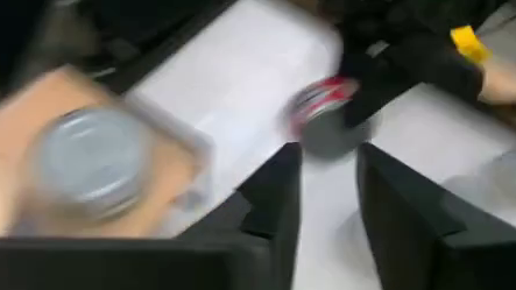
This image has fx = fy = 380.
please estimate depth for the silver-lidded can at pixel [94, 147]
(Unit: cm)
31.0 cm
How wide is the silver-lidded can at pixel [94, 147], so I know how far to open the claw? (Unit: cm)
8.6 cm
